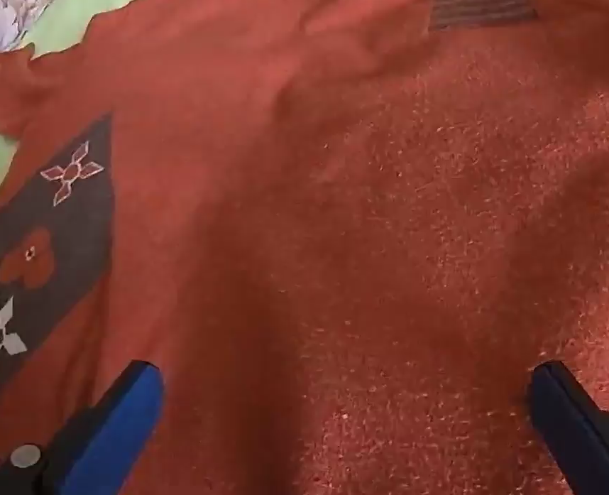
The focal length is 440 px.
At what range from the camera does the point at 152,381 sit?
10.6 centimetres

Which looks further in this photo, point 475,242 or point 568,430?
point 475,242

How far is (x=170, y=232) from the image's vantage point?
0.634 ft

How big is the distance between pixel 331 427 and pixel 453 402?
1.40 inches

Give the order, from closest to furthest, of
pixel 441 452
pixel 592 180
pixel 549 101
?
pixel 441 452 → pixel 592 180 → pixel 549 101

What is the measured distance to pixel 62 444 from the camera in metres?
0.072

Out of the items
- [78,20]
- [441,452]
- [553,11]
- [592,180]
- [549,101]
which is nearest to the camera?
[441,452]

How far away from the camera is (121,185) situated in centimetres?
22.3

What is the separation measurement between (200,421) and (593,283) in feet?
0.440

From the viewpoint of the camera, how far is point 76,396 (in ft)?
0.515

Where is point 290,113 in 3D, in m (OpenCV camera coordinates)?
(-0.008, -0.069, 0.220)

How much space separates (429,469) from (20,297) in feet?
0.707

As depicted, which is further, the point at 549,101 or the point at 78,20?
the point at 78,20

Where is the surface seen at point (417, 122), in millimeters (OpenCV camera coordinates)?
(48, -54, 180)

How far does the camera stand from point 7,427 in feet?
0.535

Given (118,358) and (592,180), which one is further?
(118,358)

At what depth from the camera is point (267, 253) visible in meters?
0.170

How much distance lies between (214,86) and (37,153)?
0.489 feet

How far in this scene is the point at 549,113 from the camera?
0.155 metres

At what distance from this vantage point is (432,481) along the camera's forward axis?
100 millimetres

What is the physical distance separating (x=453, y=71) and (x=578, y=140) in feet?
0.241

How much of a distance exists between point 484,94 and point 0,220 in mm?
301

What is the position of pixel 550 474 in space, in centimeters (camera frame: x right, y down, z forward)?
(6.3, 6.0, 9.0)
